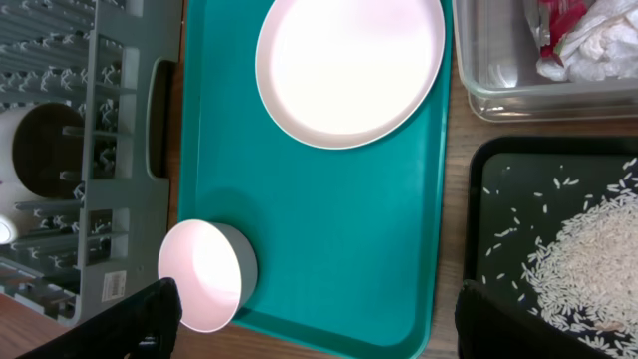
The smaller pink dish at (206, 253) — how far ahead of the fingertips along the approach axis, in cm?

about 23.9 centimetres

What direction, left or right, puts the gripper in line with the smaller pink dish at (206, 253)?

left

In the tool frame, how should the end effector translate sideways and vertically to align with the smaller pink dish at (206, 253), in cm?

13.1 centimetres left / 17.0 centimetres down

